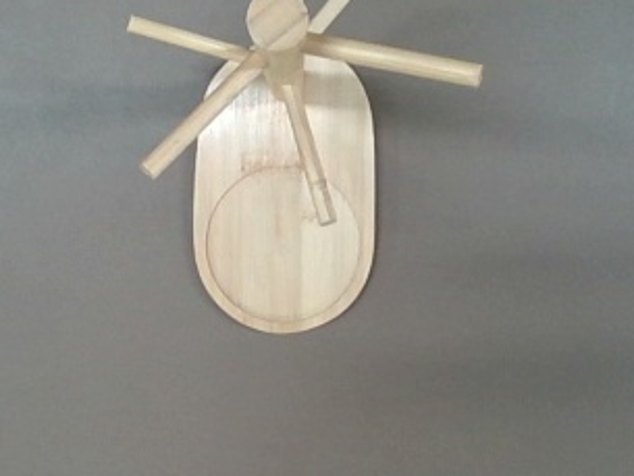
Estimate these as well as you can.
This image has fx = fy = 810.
(1) Compute the norm of the vector from the point at (107,433) to the point at (98,470).
(a) 59 mm
(b) 33 mm
Solution: b
(2) What's the z-distance of the point at (337,273) from the camera?
(a) 616 mm
(b) 2293 mm
(c) 954 mm
(d) 1479 mm
Solution: a
(3) How much distance lies between the point at (104,352) and the point at (242,319), point to point?
(a) 71 mm
(b) 114 mm
(c) 45 mm
Solution: b
